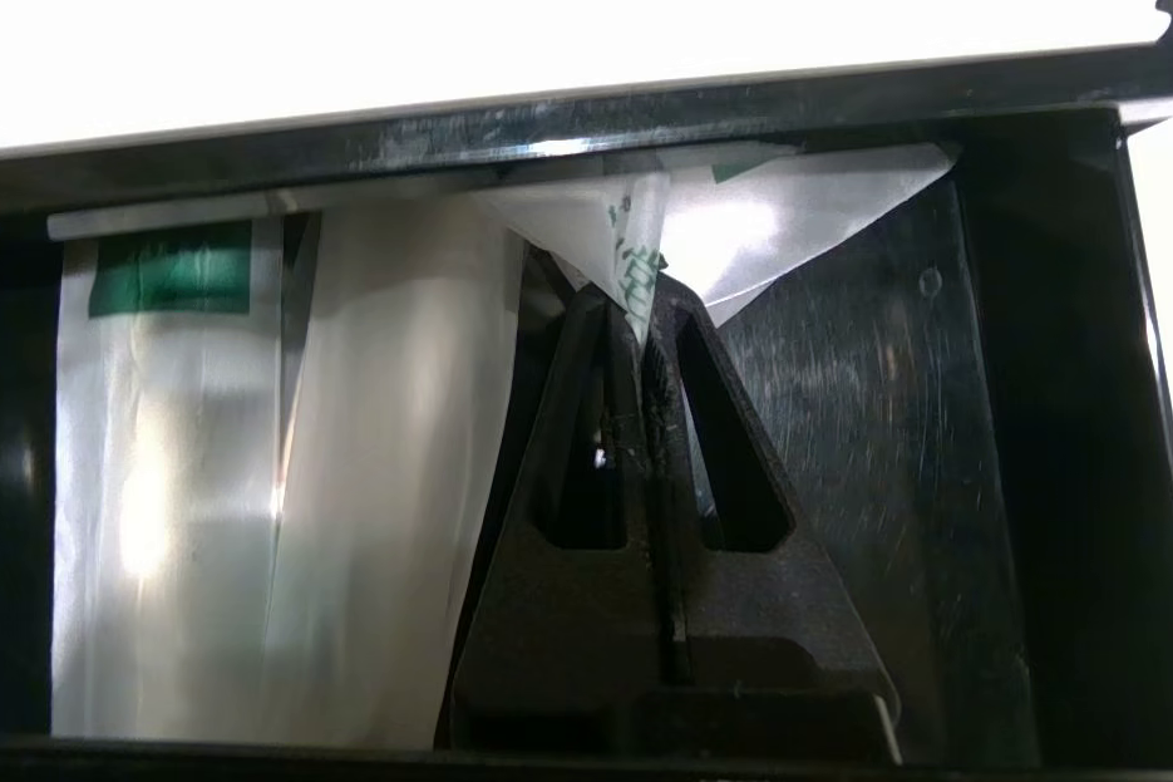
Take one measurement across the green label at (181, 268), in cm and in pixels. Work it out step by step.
True size ≈ 2.4 cm
Opposite edges: (97, 271), (249, 267)
Apparent size = √((249 − 97)² + (271 − 267)²) = 152 px
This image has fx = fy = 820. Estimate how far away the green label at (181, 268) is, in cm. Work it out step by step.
Depth = focal length × true size ÷ apparent size = 820 × 2.4 ÷ 152 = 12.9 cm
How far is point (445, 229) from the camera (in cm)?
13.7
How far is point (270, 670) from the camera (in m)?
0.131
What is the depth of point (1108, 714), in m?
0.137
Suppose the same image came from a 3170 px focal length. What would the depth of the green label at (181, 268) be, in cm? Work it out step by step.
Depth = focal length × true size ÷ apparent size = 3170 × 2.4 ÷ 152 = 50.1 cm
